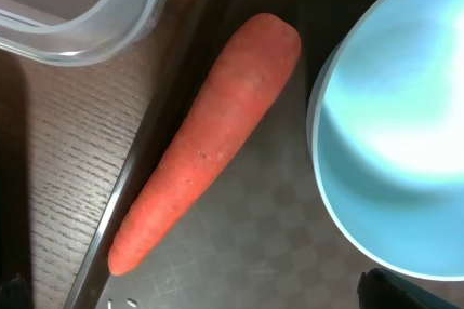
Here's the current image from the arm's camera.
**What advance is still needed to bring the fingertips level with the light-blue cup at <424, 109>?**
0.091 meters

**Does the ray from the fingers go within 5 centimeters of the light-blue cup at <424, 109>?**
no

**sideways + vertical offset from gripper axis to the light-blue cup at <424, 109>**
right: 0.110 meters / up: 0.023 meters

